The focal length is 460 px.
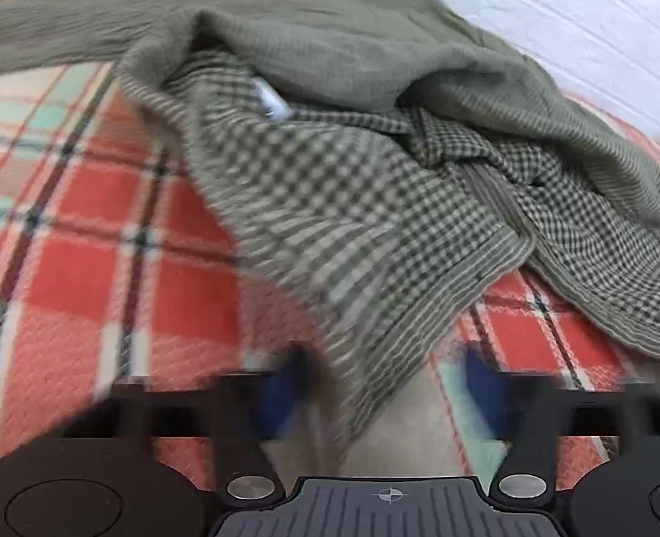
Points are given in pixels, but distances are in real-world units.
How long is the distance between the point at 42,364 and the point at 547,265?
9.84 inches

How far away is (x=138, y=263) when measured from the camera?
174 mm

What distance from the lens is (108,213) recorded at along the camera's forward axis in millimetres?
184

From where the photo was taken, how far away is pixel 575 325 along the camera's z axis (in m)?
0.231

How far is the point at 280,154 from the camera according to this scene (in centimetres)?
16.3

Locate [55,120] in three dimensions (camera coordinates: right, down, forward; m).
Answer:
(-0.149, -0.075, 0.209)

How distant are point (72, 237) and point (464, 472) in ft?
0.579

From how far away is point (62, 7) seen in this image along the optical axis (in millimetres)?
265

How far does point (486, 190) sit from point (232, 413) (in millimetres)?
234

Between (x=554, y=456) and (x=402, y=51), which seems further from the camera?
(x=402, y=51)

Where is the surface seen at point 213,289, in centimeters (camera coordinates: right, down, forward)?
(-4.6, 0.8, 17.9)

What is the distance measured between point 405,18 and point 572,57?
1.021ft

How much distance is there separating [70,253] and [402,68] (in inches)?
8.15

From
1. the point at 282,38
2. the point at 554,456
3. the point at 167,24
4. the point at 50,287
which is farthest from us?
the point at 282,38

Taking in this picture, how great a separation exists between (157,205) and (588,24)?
66.2 cm

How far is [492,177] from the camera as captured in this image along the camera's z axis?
281 mm

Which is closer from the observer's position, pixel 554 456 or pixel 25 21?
pixel 554 456

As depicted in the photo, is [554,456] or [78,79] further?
[78,79]

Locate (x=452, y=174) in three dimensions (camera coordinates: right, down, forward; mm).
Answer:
(75, -58, 275)

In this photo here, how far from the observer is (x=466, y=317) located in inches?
8.09

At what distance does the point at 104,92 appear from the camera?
23.8 centimetres

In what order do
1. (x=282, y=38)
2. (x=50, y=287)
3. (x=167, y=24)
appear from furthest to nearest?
(x=282, y=38) > (x=167, y=24) > (x=50, y=287)

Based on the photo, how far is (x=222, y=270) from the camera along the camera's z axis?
186 millimetres
